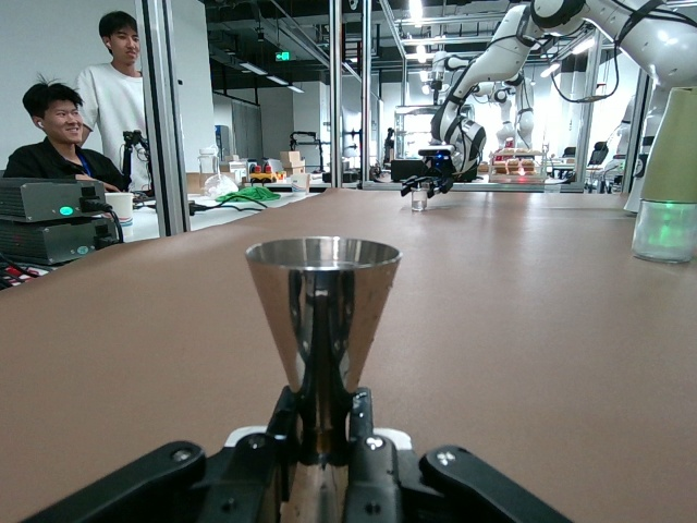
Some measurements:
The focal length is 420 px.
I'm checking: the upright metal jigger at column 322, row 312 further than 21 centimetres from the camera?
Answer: no
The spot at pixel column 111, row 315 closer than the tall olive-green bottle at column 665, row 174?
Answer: yes
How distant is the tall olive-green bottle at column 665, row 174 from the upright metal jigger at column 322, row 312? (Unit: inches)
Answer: Approximately 26 inches.
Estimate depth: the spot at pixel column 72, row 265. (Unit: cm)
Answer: Approximately 57 centimetres.
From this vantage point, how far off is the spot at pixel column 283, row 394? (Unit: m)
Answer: It's 0.15 metres away.
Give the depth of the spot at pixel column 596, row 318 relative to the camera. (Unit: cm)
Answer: Roughly 39 centimetres.
